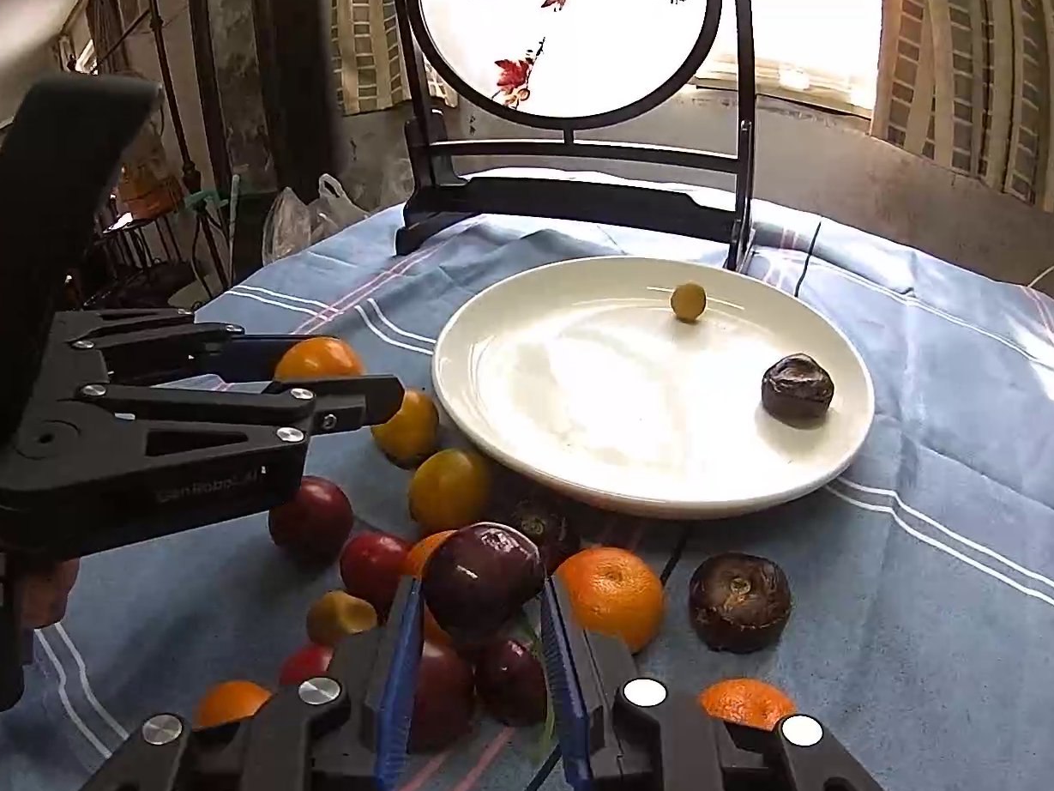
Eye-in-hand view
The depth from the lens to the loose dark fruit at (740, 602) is 7 inches.
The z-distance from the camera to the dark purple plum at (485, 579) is 5 inches.
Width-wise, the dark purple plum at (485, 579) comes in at 1 inch.
